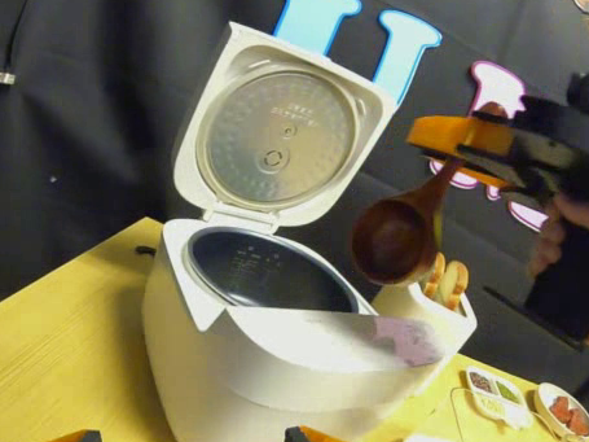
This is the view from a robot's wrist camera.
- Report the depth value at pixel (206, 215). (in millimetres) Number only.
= 510
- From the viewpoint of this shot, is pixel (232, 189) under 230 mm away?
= No.
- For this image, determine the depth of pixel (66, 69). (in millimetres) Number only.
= 697
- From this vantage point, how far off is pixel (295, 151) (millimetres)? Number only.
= 511
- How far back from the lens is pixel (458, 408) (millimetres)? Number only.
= 609
